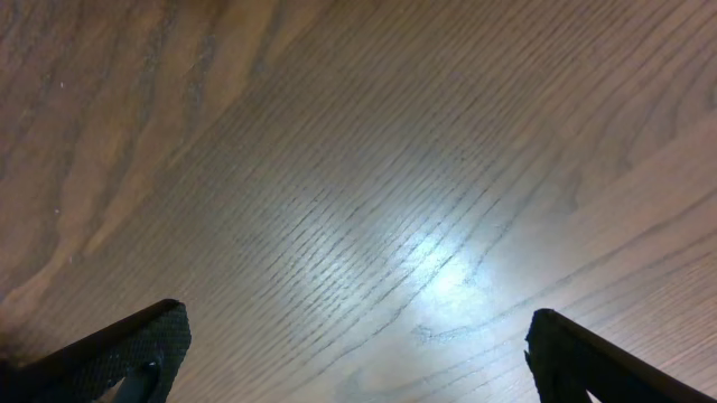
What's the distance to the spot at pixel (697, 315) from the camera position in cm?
25.5
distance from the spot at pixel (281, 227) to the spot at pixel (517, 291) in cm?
15.7
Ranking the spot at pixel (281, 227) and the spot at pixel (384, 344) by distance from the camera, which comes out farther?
spot at pixel (384, 344)
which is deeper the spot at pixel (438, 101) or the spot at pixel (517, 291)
spot at pixel (517, 291)
